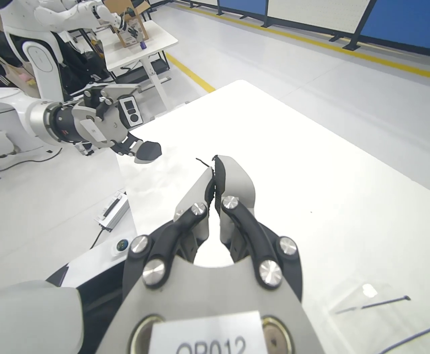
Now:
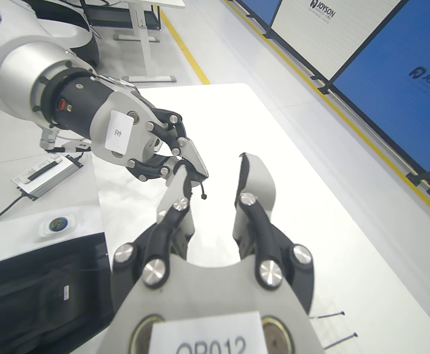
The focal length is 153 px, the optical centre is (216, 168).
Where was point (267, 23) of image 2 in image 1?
[262, 13]
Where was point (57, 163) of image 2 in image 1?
[119, 199]
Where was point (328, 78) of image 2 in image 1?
[352, 31]
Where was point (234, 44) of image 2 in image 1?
[235, 48]
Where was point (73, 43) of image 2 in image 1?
hidden
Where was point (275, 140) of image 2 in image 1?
[282, 120]
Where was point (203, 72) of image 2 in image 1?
[212, 87]
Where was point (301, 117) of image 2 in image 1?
[330, 86]
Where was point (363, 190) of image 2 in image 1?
out of view
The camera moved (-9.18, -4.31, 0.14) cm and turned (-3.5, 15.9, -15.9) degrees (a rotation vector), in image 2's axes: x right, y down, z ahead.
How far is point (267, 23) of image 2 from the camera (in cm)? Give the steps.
Same point in image 1: (262, 13)
Lens distortion: small
With the camera's turn undone = (262, 13) rotated by (3.5, -15.9, 15.9) degrees = (261, 20)
Parallax in x = 261 - 267 = -6 px, too small to triangulate
Estimated depth ≈ 238.7 cm
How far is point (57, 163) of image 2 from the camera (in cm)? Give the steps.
Same point in image 1: (119, 199)
Lens distortion: too large to triangulate
Estimated depth ≈ 84.8 cm
